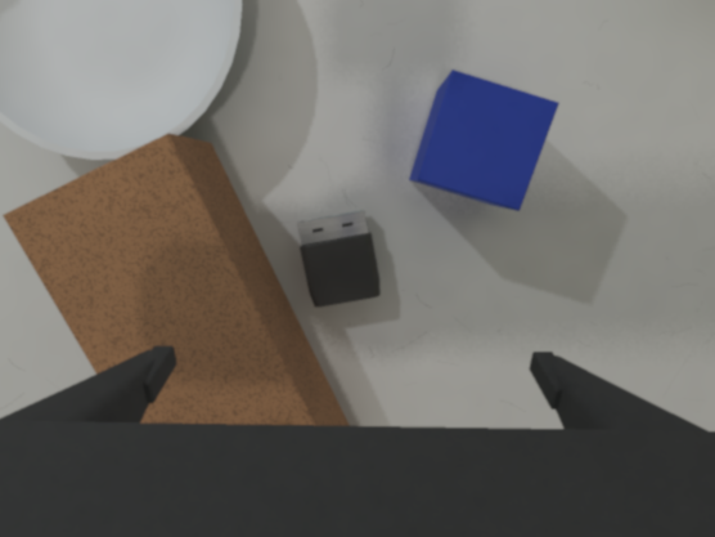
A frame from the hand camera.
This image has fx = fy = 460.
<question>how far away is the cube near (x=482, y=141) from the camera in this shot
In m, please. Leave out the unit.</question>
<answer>0.160</answer>
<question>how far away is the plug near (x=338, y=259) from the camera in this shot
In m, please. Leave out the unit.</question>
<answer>0.197</answer>
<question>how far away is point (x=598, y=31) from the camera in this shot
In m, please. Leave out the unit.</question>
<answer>0.188</answer>
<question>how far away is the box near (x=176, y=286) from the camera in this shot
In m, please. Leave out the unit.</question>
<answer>0.166</answer>
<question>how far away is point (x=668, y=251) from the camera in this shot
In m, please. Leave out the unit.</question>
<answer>0.204</answer>
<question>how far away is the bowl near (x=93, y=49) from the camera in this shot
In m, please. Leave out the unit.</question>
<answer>0.190</answer>
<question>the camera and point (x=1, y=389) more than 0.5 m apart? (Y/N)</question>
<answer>N</answer>
